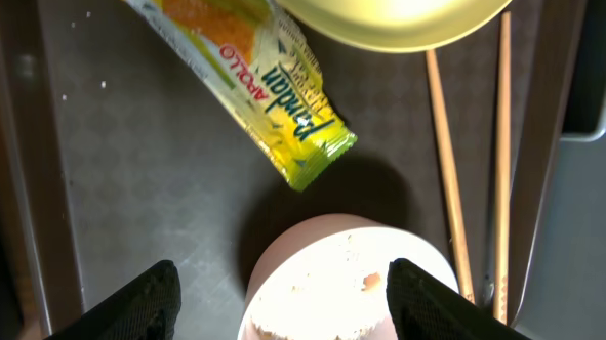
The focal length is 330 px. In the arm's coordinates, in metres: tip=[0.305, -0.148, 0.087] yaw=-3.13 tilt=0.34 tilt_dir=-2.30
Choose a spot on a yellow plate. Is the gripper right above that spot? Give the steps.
Yellow plate: pixel (395, 13)
Going straight down, the gripper lands at: (238, 186)
Gap right in the picture ≈ 0.083 m
Gap up in the picture ≈ 0.093 m
Picture right, in the arm's axes = (cos(yaw), sin(yaw)) = (cos(-3.13), sin(-3.13)) = (-1.000, -0.012)
Picture up, in the arm's axes = (-sin(yaw), cos(yaw)) = (0.012, -1.000)
Move = gap right · picture right + gap up · picture up = 0.083 · (-1.000, -0.012) + 0.093 · (0.012, -1.000) = (-0.082, -0.094) m
Target = tip + move = (0.305, -0.148) + (-0.082, -0.094) = (0.223, -0.242) m
Distance to move = √((-0.082)² + (-0.094)²) = 0.125 m
Lined up (within 0.02 m)? 0.125 ≥ 0.02, so no
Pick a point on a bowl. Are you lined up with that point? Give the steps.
Bowl: pixel (391, 244)
Going straight down, the gripper lands at: (238, 186)
Gap right in the picture ≈ 0.077 m
Gap up in the picture ≈ -0.027 m
Picture right, in the arm's axes = (cos(yaw), sin(yaw)) = (cos(-3.13), sin(-3.13)) = (-1.000, -0.012)
Picture up, in the arm's axes = (-sin(yaw), cos(yaw)) = (0.012, -1.000)
Move = gap right · picture right + gap up · picture up = 0.077 · (-1.000, -0.012) + (-0.027) · (0.012, -1.000) = (-0.077, 0.026) m
Target = tip + move = (0.305, -0.148) + (-0.077, 0.026) = (0.228, -0.122) m
Distance to move = √((-0.077)² + 0.026²) = 0.081 m
Lined up (within 0.02 m)? 0.081 ≥ 0.02, so no
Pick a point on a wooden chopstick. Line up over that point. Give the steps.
Wooden chopstick: pixel (447, 163)
Going straight down, the gripper lands at: (238, 186)
Gap right in the picture ≈ 0.127 m
Gap up in the picture ≈ 0.011 m
Picture right, in the arm's axes = (cos(yaw), sin(yaw)) = (cos(-3.13), sin(-3.13)) = (-1.000, -0.012)
Picture up, in the arm's axes = (-sin(yaw), cos(yaw)) = (0.012, -1.000)
Move = gap right · picture right + gap up · picture up = 0.127 · (-1.000, -0.012) + 0.011 · (0.012, -1.000) = (-0.127, -0.013) m
Target = tip + move = (0.305, -0.148) + (-0.127, -0.013) = (0.178, -0.161) m
Distance to move = √((-0.127)² + (-0.013)²) = 0.128 m
Already lined up (within 0.02 m)? 0.128 ≥ 0.02, so no
